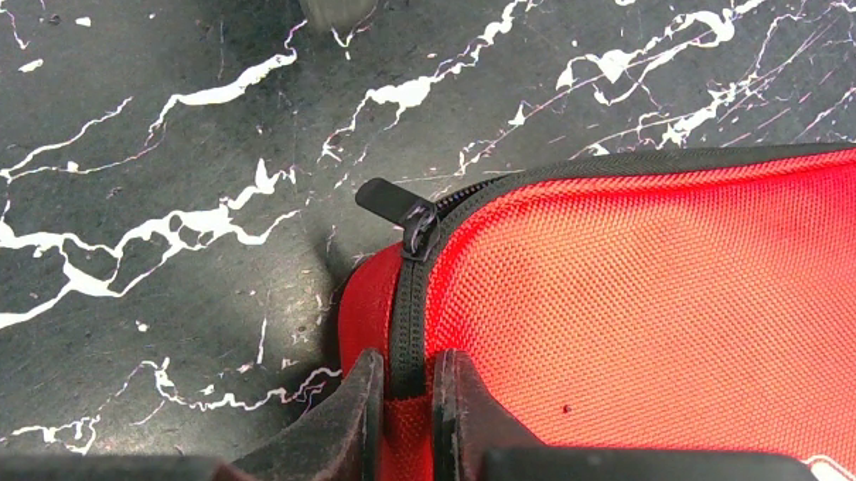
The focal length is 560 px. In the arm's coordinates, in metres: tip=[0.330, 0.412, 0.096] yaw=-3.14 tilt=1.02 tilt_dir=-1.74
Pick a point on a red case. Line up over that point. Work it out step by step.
Red case: pixel (689, 299)
Spot straight below the gripper: (367, 359)
Offset right in the picture ≈ 0.081 m
Offset up in the picture ≈ 0.018 m
Picture right, in the arm's axes = (cos(yaw), sin(yaw)) = (cos(-3.14), sin(-3.14)) = (-1.000, -0.002)
Picture up, in the arm's axes = (-sin(yaw), cos(yaw)) = (0.002, -1.000)
Move = offset right × picture right + offset up × picture up = 0.081 × (-1.000, -0.002) + 0.018 × (0.002, -1.000) = (-0.081, -0.018) m
Goal = tip + move = (0.330, 0.412) + (-0.081, -0.018) = (0.249, 0.394) m
Distance to move = √((-0.081)² + (-0.018)²) = 0.083 m
Already lined up (within 0.02 m)? 0.083 ≥ 0.02, so no
